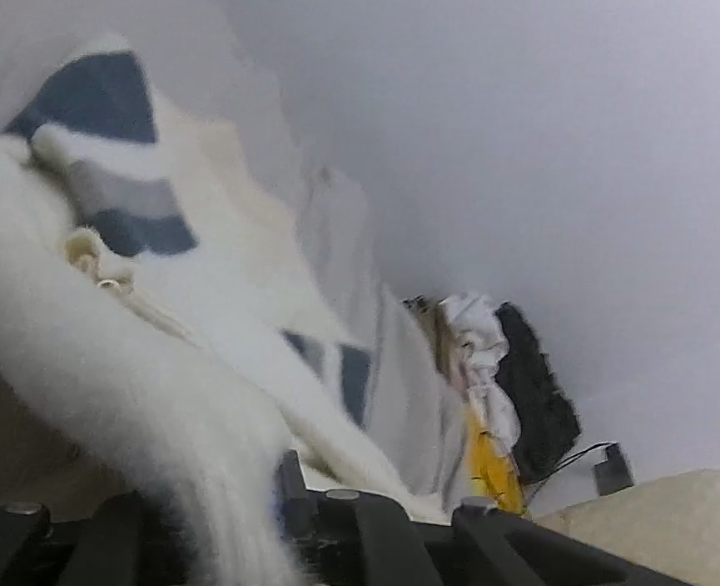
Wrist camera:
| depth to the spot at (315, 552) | 10 cm. |
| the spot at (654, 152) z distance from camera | 126 cm. |
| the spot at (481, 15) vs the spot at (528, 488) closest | The spot at (481, 15). |
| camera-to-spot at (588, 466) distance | 155 cm. |
